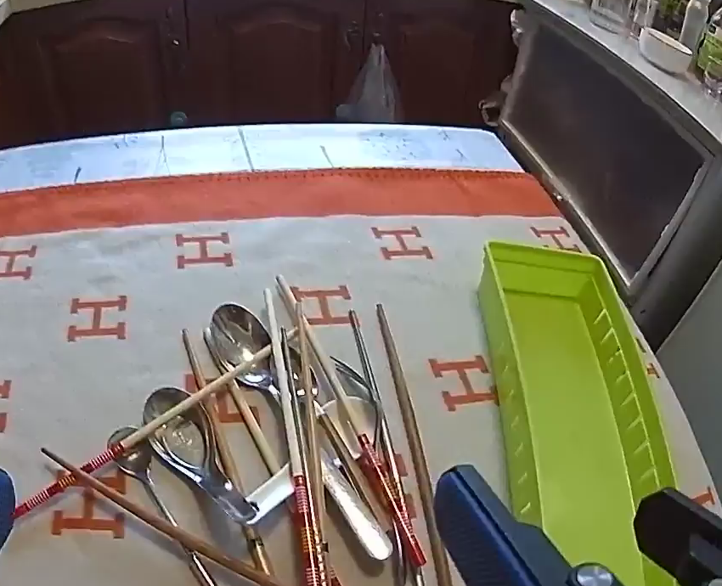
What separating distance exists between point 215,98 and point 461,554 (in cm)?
108.6

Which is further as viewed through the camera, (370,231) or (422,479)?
(370,231)

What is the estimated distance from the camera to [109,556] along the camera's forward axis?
24.6 centimetres

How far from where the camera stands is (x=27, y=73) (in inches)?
32.87

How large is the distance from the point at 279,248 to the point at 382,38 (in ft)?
2.594

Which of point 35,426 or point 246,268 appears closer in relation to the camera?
point 35,426

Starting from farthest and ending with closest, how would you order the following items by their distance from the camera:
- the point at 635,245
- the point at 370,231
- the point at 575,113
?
the point at 575,113 → the point at 635,245 → the point at 370,231

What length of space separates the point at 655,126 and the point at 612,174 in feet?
0.471

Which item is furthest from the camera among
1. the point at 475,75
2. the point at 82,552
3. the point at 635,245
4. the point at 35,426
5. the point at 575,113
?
the point at 475,75

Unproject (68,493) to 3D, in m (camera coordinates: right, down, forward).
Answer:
(-0.173, 0.124, 0.265)

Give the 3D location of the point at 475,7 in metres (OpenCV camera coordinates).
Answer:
(0.289, -0.624, 1.027)

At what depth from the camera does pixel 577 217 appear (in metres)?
0.957

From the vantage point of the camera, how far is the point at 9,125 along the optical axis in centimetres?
78.5

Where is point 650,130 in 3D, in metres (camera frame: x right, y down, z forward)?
(0.508, -0.268, 0.762)

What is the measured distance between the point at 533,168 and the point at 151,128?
0.835 m

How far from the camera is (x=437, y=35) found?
106.0cm

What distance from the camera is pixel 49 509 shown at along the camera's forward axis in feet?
0.835

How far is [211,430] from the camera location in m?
0.310

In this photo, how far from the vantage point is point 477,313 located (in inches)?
16.87

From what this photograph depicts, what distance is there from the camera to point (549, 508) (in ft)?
1.036

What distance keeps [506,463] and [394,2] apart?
0.963 meters

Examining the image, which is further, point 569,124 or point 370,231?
point 569,124

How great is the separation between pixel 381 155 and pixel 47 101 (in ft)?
2.541
